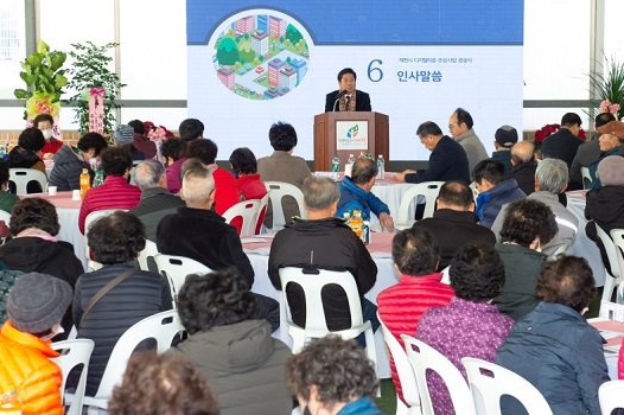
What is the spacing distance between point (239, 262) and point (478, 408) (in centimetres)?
245

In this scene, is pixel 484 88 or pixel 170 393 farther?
pixel 484 88

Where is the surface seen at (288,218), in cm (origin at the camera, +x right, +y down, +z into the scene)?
(-18, 9, 920)

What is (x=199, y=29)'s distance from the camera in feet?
47.2

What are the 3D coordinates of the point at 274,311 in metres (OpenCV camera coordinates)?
(-0.21, 0.58, 6.75)

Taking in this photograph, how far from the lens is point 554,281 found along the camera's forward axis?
4.05 m

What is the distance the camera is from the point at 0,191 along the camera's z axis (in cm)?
803

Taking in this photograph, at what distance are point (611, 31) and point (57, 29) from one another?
7262mm

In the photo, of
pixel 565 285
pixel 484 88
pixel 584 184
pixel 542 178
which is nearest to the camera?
pixel 565 285

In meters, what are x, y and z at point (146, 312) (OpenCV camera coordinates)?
(-0.68, 0.43, 4.97)

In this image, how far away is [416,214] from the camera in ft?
32.8

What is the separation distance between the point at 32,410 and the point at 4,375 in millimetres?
149

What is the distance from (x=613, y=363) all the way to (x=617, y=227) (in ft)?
12.1

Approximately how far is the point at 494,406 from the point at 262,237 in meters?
3.87

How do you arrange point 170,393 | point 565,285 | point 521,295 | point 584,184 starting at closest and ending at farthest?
1. point 170,393
2. point 565,285
3. point 521,295
4. point 584,184

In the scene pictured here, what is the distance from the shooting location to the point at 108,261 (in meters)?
5.11

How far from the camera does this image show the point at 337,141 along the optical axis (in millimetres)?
10180

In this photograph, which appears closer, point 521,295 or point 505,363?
point 505,363

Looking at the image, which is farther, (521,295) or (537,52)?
(537,52)

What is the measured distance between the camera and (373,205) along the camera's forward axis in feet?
24.8

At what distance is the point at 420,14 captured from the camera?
14.4 metres

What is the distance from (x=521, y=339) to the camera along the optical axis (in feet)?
13.4

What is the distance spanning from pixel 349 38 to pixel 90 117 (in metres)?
3.24
